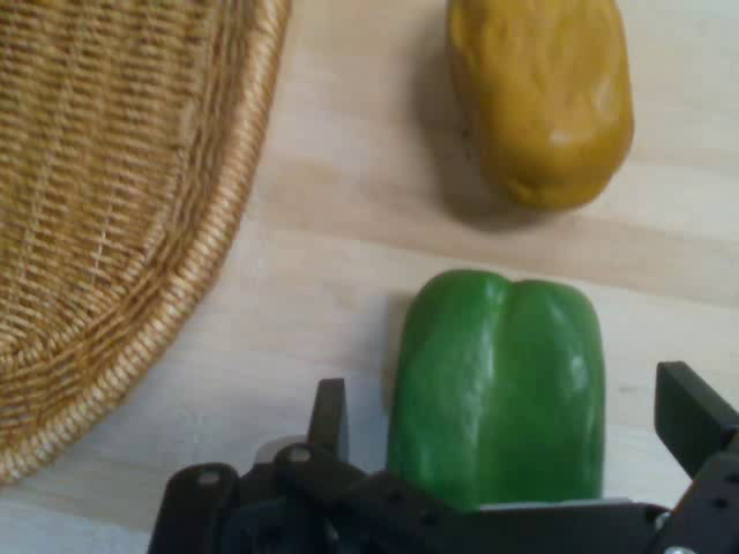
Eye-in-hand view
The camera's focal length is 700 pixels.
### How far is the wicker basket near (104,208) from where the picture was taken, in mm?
262 mm

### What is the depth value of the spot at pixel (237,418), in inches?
10.1 in

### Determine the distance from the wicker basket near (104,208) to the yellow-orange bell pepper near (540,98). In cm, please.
16.1 cm

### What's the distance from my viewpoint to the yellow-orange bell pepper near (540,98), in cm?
21.5 cm

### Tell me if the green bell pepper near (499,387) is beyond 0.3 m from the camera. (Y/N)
N

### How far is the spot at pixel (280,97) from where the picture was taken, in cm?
27.2 cm

